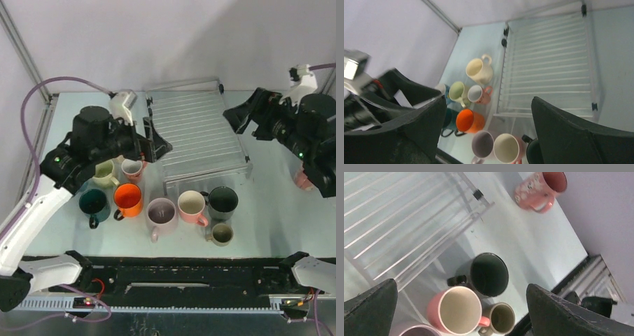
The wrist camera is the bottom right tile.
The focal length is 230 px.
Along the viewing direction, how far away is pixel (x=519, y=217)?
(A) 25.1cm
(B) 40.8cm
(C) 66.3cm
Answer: (C) 66.3cm
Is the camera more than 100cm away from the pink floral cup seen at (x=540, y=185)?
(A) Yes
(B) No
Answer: (B) No
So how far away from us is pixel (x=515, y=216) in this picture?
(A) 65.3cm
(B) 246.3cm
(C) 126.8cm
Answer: (A) 65.3cm
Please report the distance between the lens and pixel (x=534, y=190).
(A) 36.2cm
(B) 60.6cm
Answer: (B) 60.6cm
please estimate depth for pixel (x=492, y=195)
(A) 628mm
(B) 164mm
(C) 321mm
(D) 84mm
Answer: (A) 628mm
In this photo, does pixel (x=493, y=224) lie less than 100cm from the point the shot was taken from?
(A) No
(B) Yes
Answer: (B) Yes
